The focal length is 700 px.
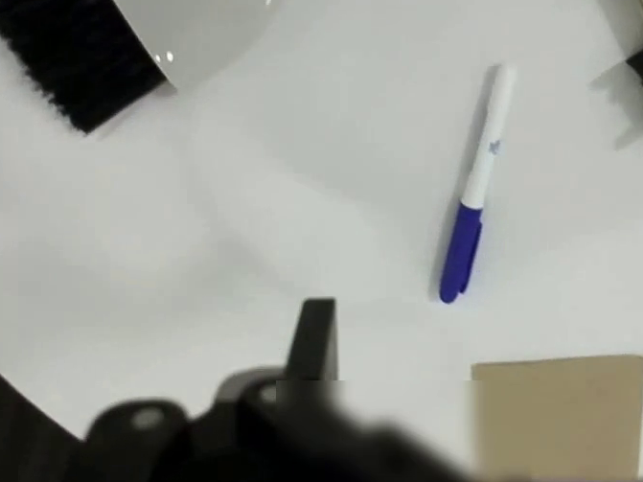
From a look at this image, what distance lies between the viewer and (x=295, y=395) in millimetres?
117

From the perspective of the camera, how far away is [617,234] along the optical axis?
375 millimetres

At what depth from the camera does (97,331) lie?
43.6 cm

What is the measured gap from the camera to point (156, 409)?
0.11m

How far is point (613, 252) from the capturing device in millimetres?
380

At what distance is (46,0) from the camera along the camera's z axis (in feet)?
1.08

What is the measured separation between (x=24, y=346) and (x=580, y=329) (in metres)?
0.34

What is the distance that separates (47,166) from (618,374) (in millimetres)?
351

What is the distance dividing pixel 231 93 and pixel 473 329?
0.636 ft

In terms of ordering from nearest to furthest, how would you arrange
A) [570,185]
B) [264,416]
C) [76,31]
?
[264,416] → [76,31] → [570,185]

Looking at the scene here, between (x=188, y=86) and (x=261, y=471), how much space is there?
0.27m

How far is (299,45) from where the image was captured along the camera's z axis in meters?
0.34

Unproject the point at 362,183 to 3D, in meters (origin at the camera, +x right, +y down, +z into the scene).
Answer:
(0.022, -0.031, 0.372)

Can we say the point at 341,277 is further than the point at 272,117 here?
Yes

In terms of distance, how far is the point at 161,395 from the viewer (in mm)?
458

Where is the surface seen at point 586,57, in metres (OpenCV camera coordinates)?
(0.128, -0.089, 0.330)

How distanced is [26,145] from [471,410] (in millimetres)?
301

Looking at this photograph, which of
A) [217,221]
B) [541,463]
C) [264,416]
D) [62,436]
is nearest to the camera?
[264,416]

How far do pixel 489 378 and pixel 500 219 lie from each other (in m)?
0.11

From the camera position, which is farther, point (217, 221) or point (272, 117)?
point (217, 221)

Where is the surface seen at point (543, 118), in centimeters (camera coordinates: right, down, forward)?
(11.2, -6.2, 34.6)

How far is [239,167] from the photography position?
0.37 meters

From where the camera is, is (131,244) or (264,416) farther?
(131,244)
